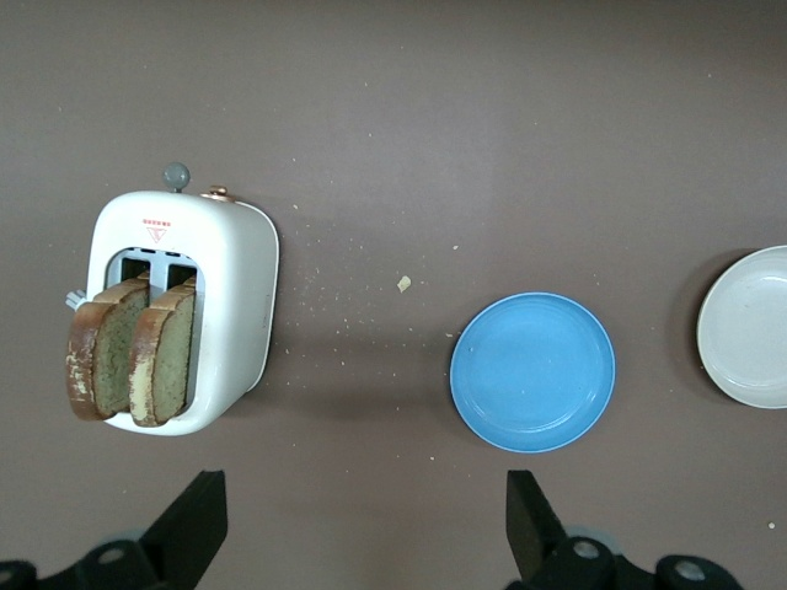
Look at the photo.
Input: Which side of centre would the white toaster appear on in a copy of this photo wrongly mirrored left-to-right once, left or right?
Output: right
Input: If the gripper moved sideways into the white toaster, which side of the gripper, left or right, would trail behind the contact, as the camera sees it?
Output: right
